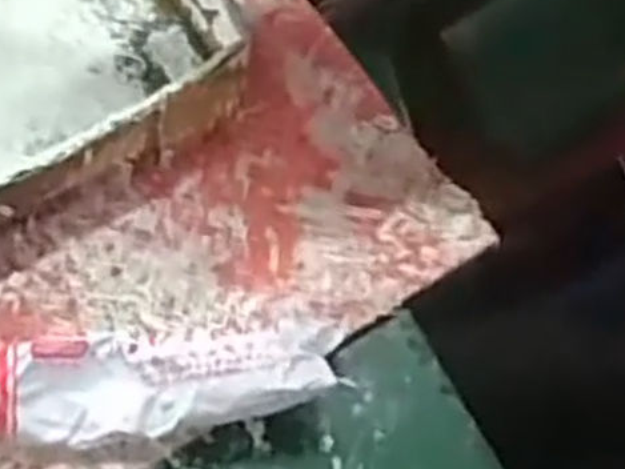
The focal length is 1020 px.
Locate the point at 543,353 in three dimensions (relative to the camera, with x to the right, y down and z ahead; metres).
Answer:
(0.124, 0.064, 0.580)

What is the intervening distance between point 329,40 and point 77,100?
94 mm

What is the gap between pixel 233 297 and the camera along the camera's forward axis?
0.327 meters

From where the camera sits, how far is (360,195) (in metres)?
0.344

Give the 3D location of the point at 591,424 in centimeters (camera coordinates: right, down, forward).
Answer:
(13.9, 9.5, 54.3)

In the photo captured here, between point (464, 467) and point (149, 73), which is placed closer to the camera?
point (464, 467)

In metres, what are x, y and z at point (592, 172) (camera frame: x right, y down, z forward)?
(0.310, -0.072, 1.171)

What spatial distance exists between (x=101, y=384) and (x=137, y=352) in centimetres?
1.5

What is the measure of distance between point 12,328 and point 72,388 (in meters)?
0.034

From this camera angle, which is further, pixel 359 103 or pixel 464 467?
pixel 359 103

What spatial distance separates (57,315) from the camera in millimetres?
321

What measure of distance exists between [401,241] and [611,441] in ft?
0.818

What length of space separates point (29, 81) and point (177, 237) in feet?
0.260

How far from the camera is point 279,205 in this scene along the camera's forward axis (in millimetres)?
340

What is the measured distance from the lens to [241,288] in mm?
328

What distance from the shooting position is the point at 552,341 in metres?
0.592

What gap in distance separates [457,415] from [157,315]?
97 mm

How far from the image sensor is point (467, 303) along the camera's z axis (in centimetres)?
110.0

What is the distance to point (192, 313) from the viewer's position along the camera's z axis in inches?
12.74

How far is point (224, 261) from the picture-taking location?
0.332 metres
